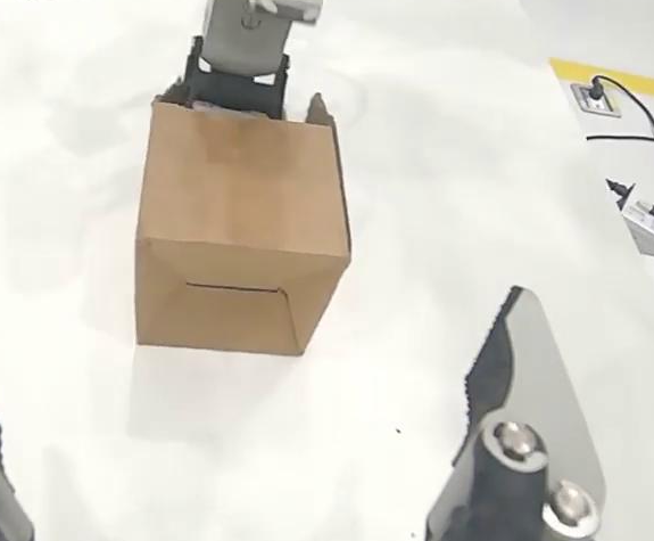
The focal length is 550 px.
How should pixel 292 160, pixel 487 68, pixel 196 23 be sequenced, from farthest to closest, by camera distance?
pixel 487 68 → pixel 196 23 → pixel 292 160

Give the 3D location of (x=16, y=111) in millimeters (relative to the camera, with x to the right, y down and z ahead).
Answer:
(-192, -100, 310)

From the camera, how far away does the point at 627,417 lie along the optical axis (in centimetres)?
30.1

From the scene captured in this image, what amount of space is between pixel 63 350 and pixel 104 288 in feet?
0.124

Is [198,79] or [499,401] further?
[198,79]

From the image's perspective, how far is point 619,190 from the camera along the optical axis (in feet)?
4.407

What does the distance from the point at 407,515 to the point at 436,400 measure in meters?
0.058

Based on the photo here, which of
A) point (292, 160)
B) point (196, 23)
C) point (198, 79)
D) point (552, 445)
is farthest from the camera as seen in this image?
point (196, 23)

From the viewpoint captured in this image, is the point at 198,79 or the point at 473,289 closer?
the point at 198,79

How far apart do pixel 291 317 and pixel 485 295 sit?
5.25 inches

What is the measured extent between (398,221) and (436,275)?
41mm

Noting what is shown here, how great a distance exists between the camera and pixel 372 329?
28.9 cm

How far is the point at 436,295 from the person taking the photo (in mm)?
314

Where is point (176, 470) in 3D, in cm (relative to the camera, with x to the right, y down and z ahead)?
(-6.1, 8.3, 21.8)

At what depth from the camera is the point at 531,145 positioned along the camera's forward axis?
42.6 cm

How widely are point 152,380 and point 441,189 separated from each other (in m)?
0.225

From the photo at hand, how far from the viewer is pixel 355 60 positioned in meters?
0.435

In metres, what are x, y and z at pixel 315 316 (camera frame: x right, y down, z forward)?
(-0.005, 0.020, 0.241)

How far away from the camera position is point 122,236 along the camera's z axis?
278mm

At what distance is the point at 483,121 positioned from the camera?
0.429 meters

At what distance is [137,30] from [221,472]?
32.6 centimetres

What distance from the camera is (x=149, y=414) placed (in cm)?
22.8

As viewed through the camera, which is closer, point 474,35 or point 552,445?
point 552,445
